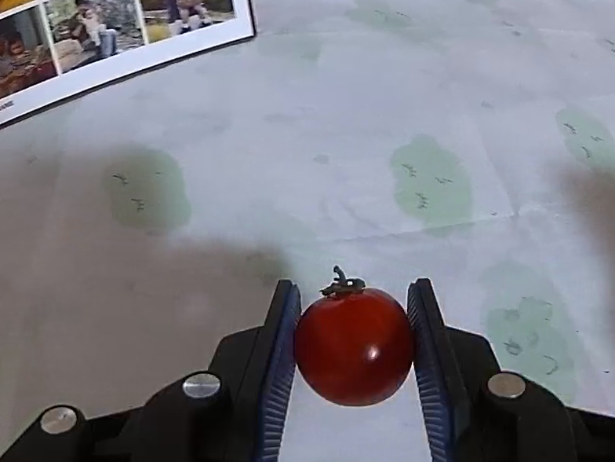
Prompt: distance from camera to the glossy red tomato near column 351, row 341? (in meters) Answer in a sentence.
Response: The camera is separated from the glossy red tomato near column 351, row 341 by 0.101 meters.

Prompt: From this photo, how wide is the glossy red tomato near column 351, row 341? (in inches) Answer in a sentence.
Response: The physical width of the glossy red tomato near column 351, row 341 comes out to 1.1 inches.

